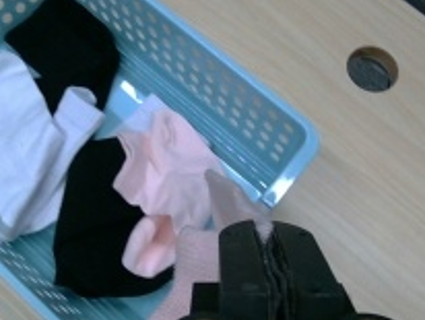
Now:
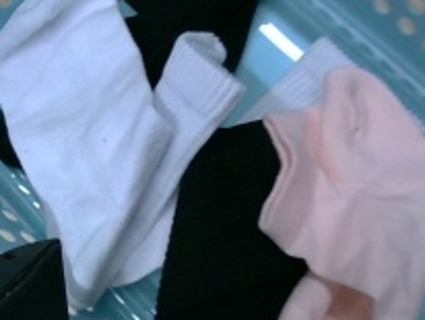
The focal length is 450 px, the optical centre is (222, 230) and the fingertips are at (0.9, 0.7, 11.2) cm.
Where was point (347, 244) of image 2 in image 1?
[162, 196]
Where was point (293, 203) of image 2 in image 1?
[133, 177]
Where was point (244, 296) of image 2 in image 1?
[106, 229]
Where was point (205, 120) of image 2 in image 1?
[83, 132]
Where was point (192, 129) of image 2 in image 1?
[75, 136]
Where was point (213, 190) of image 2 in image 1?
[88, 172]
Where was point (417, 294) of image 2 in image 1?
[198, 219]
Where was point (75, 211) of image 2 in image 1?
[1, 185]
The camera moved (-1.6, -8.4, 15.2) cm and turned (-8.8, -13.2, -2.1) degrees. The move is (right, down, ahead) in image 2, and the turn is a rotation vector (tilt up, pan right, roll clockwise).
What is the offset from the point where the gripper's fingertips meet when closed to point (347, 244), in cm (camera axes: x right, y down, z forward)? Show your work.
In image 1: (162, 196)
Lens distortion: small
Without the rotation = (162, 196) rotated by (8.8, 13.2, 2.1) degrees = (269, 125)
Parallax in y = 125 - 244 = -119 px
Pixels from centre = 125 - 230 = -105 px
Depth = (focal length × move down - pixels from centre × move ahead) / parallax = (450 × (-8.4) - (-105) × 15.2) / (-119) = (-3780 - (-1596)) / (-119) = -2184 / (-119) = 18.4 cm
Right of the camera = (x - centre x) × depth / focal length = (347 - 222) × 18.4 / 450 = 5.1 cm
Down from the camera = (y - centre y) × depth / focal length = (244 - 230) × 18.4 / 450 = 0.6 cm
Offset = (right, down, depth) - fingertips = (5.1, 0.6, 18.4) - (0.9, 0.7, 11.2) = (4.2, -0.1, 7.2) cm
Between the fingers? no
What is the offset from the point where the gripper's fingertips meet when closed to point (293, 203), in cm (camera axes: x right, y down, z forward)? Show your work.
In image 1: (133, 177)
Lens distortion: small
Without the rotation = (133, 177) rotated by (8.8, 13.2, 2.1) degrees = (240, 105)
Parallax in y = 105 - 203 = -98 px
Pixels from centre = 105 - 230 = -125 px
Depth = (focal length × move down - pixels from centre × move ahead) / parallax = (450 × (-8.4) - (-125) × 15.2) / (-98) = (-3780 - (-1900)) / (-98) = -1880 / (-98) = 19.2 cm
Right of the camera = (x - centre x) × depth / focal length = (293 - 222) × 19.2 / 450 = 3.0 cm
Down from the camera = (y - centre y) × depth / focal length = (203 - 230) × 19.2 / 450 = -1.2 cm
Offset = (right, down, depth) - fingertips = (3.0, -1.2, 19.2) - (0.9, 0.7, 11.2) = (2.1, -1.9, 8.0) cm
Between the fingers? no
